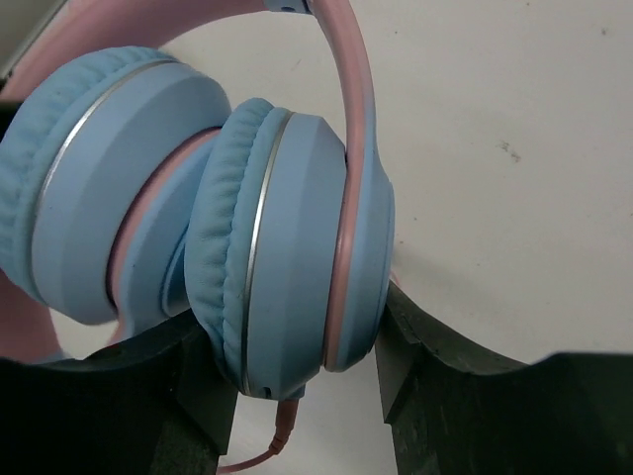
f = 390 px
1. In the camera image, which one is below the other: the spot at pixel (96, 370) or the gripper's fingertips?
The spot at pixel (96, 370)
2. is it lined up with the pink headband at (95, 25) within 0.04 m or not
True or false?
False
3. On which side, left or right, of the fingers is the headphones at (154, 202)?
Left
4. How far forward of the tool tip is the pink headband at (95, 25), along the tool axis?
0.043 m
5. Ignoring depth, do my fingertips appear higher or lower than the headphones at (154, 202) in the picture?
Lower
